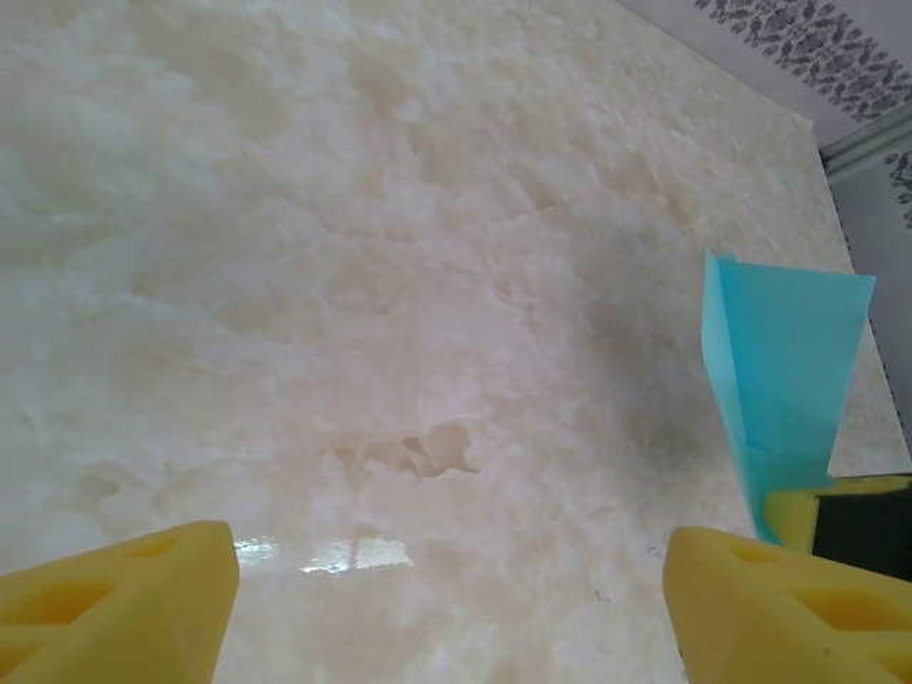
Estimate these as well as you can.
Query: How far off are the gripper fingertips from the blue paper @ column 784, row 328? I need it in m. No need to be exact.
Result: Approx. 0.25 metres.
